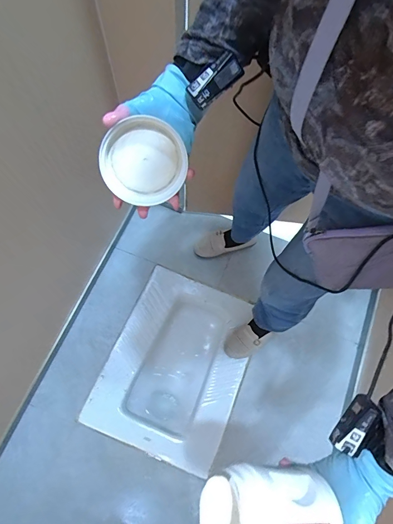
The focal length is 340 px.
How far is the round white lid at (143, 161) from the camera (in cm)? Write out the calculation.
Edges: (143, 115), (143, 207)
Real size ≈ 11.4 cm
Size in the image = 207 − 115 = 92 px
Distance from the camera = focal length × real size / size in the image = 340 × 11.4 / 92 = 42.1 cm
